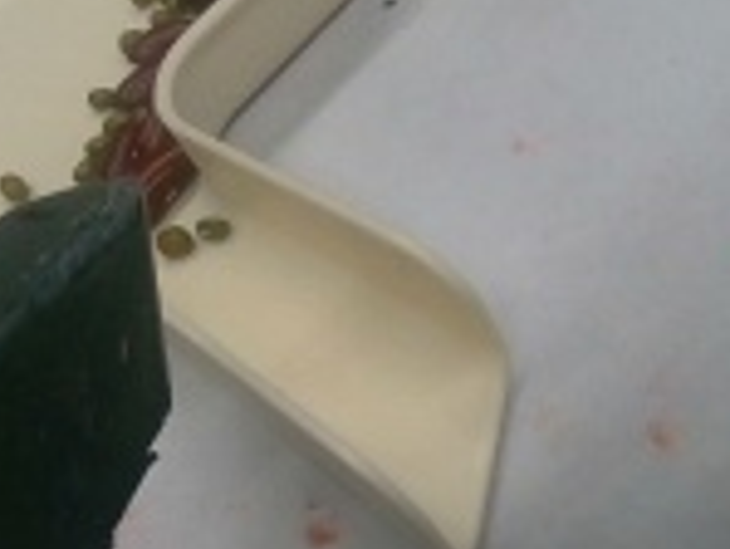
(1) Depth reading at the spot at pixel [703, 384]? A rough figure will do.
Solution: About 0.13m.
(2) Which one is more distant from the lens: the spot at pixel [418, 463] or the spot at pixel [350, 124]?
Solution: The spot at pixel [350, 124].
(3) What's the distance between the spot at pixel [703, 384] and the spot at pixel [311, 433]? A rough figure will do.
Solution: About 0.05m.
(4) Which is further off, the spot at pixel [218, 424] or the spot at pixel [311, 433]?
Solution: The spot at pixel [218, 424].
